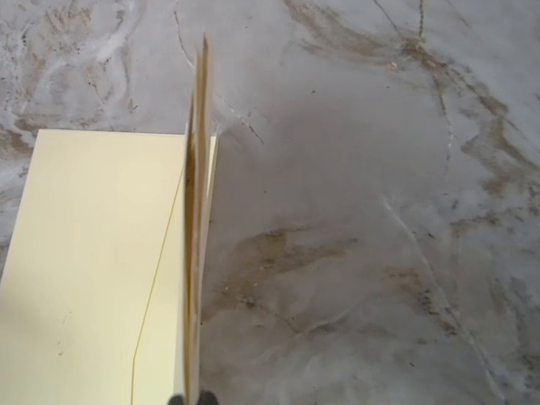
**Question:** For this image, determine the depth of the spot at 167,172. In mm, please. Digits only.
**Answer:** 223

**Question:** Judge whether the spot at 298,19 lies more than 500 mm away from the camera.
**Answer:** No.

**Question:** Between the spot at 512,394 and the spot at 497,111, which is nearer the lens?
**Answer:** spot at 512,394

**Question:** Report the depth value at the spot at 376,286. In mm, please. Digits only.
**Answer:** 206

**Question:** the camera and the spot at 221,328 less than 110 mm apart?
**Answer:** No.

**Question:** Find the distance between the spot at 346,395 and the camera. In mm, please. Digits only.
**Answer:** 195

**Question:** Say how far the spot at 167,172 is from the spot at 346,395. In mm, please. Digits only.
**Answer:** 129

